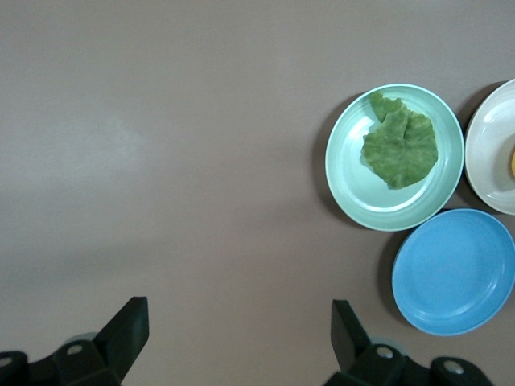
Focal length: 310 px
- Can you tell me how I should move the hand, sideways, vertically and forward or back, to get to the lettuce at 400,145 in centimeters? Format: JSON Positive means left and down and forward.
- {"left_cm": -20.1, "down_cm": -10.8, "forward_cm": 26.9}
